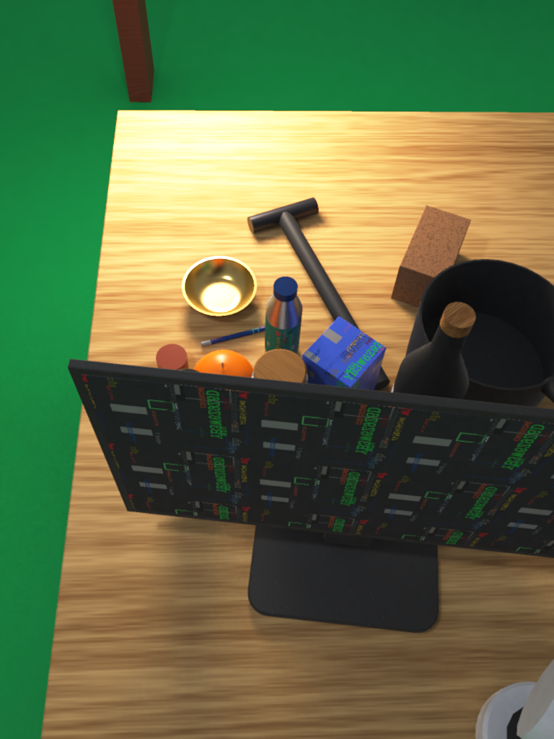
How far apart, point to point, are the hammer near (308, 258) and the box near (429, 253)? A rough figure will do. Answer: Roughly 7 inches.
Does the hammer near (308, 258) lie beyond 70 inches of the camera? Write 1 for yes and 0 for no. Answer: 0
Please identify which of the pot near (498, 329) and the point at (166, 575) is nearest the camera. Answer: The point at (166, 575).
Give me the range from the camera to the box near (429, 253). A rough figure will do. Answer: Roughly 40 inches.
